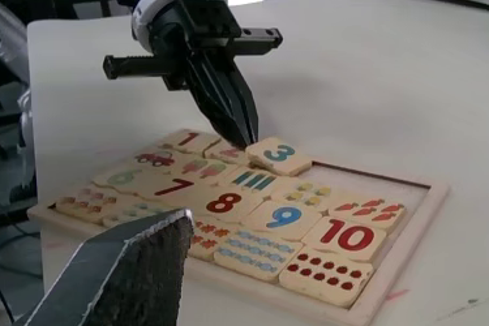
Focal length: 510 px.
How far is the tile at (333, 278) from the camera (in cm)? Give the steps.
Actual size: about 3.5 cm
Opposite edges: (289, 263), (362, 288)
Size in the image = sqrt((362 - 289)^2 + (288 - 263)^2) = 77 px
Distance = focal length * actual size / size in the image = 510 * 3.5 / 77 = 23.2 cm
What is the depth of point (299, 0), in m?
0.83
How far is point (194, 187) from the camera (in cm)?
29.3
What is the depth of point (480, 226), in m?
0.26
